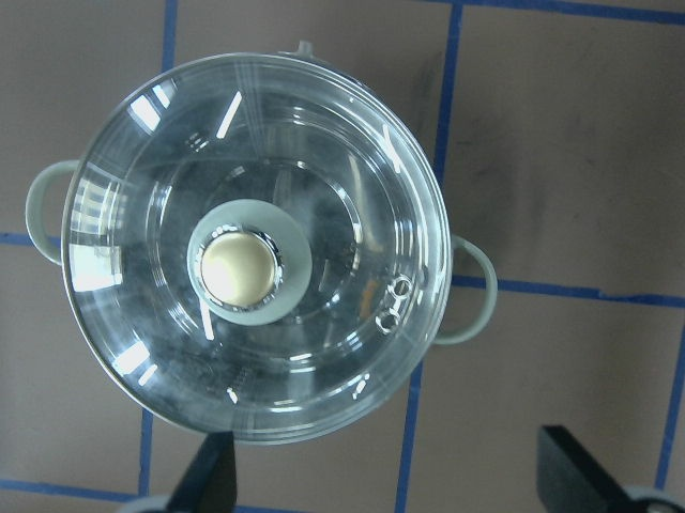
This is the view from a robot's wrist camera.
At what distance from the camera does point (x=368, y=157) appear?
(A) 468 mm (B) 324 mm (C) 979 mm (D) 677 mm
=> (B)
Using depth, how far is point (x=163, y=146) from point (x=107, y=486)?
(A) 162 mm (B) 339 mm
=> (B)
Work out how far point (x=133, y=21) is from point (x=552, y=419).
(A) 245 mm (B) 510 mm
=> (B)
